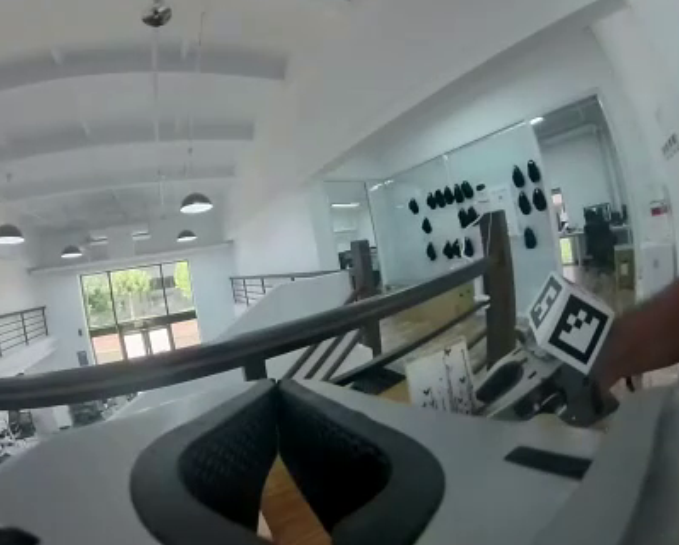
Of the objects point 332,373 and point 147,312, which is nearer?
point 332,373

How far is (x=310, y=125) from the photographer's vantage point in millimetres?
2860

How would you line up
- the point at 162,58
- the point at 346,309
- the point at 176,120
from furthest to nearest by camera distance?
the point at 176,120
the point at 162,58
the point at 346,309

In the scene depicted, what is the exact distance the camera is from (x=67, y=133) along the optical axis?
212.6 cm

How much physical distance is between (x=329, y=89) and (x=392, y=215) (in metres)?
2.544

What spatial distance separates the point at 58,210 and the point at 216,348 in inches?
251.53

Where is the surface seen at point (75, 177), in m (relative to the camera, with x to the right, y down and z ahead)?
(-4.830, -1.779, 3.000)

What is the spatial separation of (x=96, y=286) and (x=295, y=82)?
5.890m

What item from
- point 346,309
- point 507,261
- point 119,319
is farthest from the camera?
point 119,319

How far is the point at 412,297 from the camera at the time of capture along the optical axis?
39.24 inches

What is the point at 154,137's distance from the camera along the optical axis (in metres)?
3.041

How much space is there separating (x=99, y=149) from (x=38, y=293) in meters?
4.277

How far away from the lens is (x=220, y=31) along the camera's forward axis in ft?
6.112

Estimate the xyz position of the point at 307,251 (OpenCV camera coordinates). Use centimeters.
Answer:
(-46.7, -31.3, 376.5)

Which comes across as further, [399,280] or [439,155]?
[399,280]

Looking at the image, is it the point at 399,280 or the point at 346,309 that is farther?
the point at 399,280

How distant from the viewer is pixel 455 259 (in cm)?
385.1

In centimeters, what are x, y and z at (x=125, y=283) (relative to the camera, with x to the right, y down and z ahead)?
(-479.5, 33.0, 452.6)

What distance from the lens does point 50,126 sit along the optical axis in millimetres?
1806

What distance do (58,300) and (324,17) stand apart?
7623 millimetres

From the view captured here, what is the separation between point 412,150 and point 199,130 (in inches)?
134.17

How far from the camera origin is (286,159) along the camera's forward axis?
3454 mm

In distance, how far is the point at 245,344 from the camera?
2.037 feet
